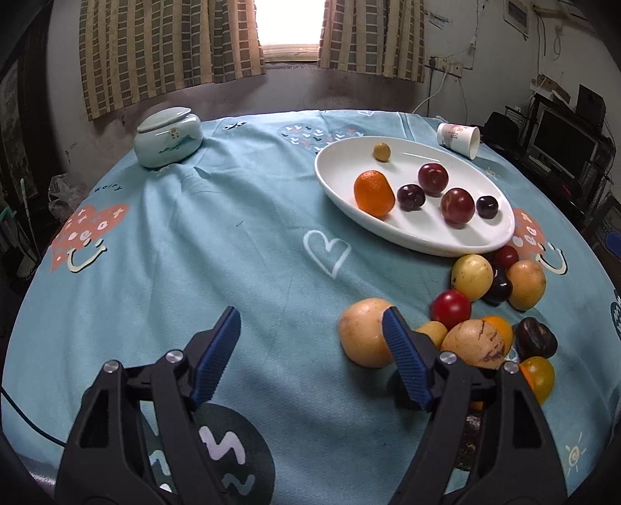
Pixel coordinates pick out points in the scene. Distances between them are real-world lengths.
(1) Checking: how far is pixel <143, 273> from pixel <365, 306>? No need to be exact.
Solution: 19 centimetres
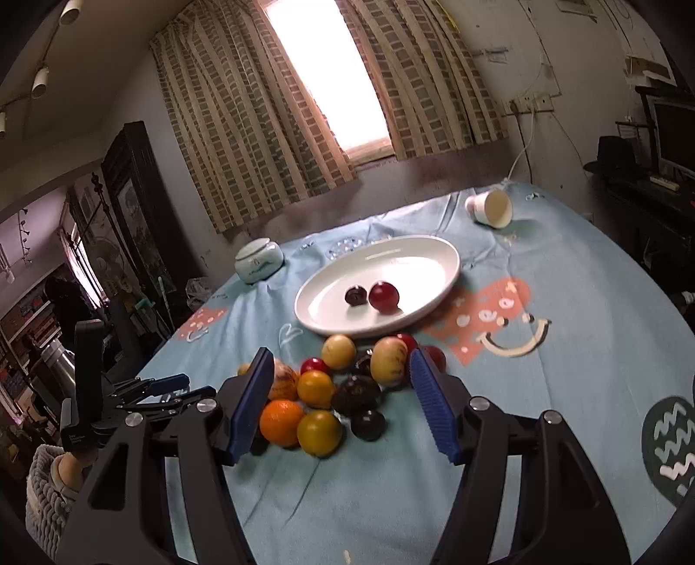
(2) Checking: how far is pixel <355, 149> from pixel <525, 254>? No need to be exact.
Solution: 97 centimetres
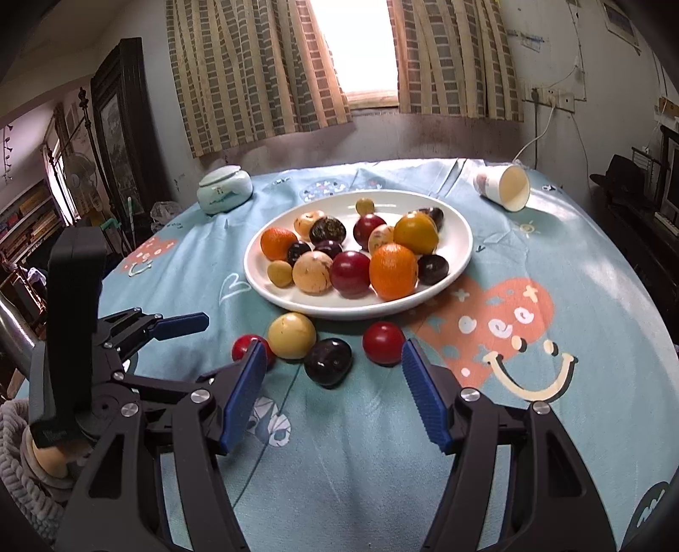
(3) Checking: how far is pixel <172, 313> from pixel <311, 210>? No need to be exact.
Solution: 24 centimetres
